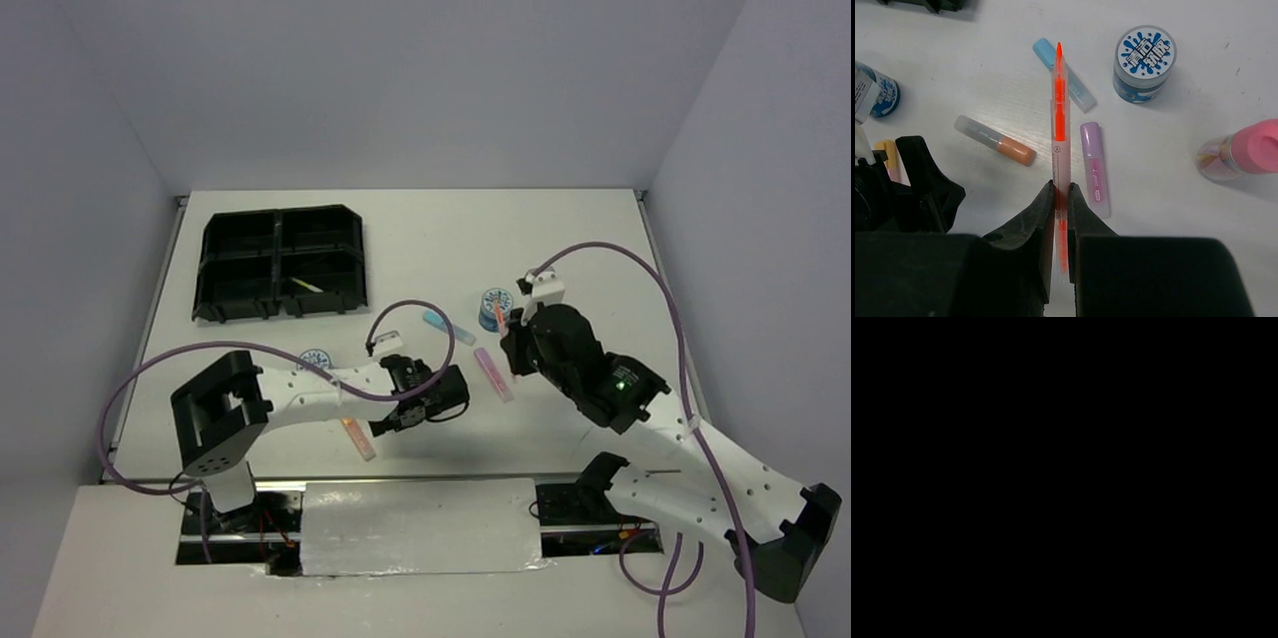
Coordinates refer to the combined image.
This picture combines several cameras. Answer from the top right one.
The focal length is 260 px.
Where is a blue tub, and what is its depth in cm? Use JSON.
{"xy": [1144, 63], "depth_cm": 26.9}
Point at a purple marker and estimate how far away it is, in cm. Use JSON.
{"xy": [1094, 168], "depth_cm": 31.6}
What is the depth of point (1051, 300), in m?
0.101
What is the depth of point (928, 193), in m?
0.231
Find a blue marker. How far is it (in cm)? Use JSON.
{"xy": [1081, 92], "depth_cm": 33.4}
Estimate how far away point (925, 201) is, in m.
0.229
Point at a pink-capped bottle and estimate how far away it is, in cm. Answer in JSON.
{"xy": [1241, 150], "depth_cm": 20.7}
